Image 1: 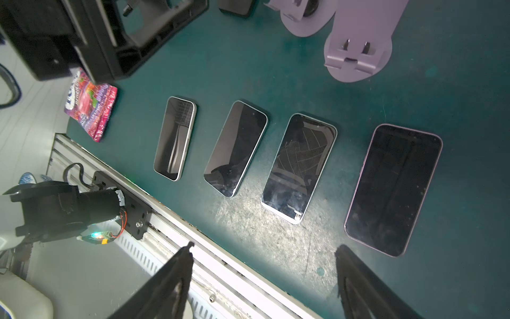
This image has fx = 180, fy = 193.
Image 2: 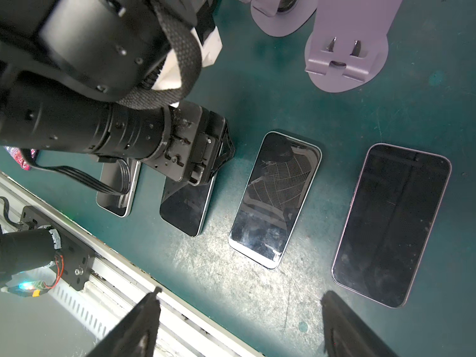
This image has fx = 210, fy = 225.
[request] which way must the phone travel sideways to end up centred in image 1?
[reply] Left
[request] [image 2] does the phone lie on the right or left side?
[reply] Right
